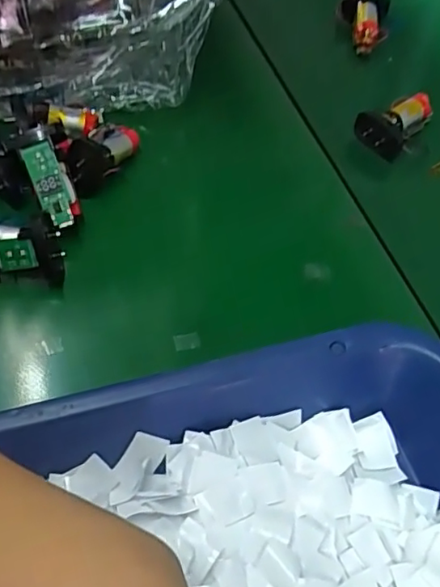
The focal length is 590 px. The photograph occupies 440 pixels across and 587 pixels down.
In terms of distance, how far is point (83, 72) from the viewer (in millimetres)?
344

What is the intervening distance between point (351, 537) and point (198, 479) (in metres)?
0.062

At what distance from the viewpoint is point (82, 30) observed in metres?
0.325

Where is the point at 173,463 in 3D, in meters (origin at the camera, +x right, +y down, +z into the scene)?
(-0.019, 0.069, 0.232)

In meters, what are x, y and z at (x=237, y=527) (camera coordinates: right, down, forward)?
(0.007, 0.089, 0.220)

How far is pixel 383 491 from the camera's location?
0.233 meters

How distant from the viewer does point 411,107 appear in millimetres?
370

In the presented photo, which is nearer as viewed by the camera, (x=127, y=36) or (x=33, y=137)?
(x=33, y=137)

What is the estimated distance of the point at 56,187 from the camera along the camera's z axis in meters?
0.294

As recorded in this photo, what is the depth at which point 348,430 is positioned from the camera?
0.250 meters

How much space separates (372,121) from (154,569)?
320mm

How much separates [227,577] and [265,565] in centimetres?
1.5

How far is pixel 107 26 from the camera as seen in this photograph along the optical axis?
326 millimetres

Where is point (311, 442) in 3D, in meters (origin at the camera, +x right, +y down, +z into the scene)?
(0.039, 0.063, 0.246)

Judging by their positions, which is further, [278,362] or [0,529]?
[278,362]

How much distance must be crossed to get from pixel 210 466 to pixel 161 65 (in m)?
0.248

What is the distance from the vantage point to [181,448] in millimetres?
233

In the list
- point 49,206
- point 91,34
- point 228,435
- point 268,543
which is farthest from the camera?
point 91,34

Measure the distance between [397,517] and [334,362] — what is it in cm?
6.6

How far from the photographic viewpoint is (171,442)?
0.233 m

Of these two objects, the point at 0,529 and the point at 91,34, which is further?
the point at 91,34

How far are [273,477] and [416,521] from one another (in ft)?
0.194

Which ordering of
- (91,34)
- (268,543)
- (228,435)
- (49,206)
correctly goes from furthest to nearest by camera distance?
(91,34) → (49,206) → (228,435) → (268,543)
